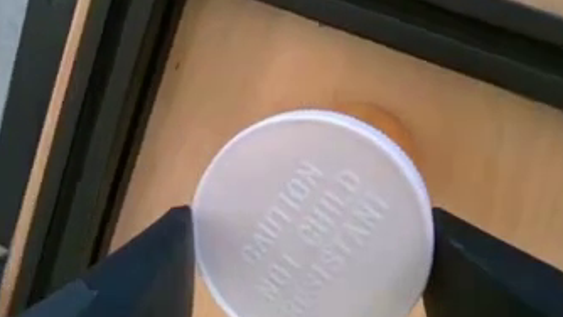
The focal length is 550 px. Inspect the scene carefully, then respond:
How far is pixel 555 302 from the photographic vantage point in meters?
0.072

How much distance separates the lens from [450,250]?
0.313 feet

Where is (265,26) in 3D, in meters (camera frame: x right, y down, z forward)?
(-0.005, -0.040, 0.162)

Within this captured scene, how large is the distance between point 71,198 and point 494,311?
4.98 inches

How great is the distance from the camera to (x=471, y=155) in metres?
0.154

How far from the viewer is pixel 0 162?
0.602 metres

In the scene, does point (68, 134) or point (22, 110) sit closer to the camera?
point (68, 134)

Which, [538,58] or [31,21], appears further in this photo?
[31,21]

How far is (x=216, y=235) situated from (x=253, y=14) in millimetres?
84

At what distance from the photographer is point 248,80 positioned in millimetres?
166

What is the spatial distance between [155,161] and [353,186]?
0.327ft

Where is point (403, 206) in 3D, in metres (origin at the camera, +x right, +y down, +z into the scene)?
(0.020, 0.008, 0.092)

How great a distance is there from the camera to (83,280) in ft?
0.229

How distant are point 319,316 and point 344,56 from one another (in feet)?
0.274

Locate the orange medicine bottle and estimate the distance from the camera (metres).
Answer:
[312,247], 0.097 metres

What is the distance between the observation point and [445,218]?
4.04 inches

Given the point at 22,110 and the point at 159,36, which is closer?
the point at 159,36

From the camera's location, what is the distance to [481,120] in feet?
0.499
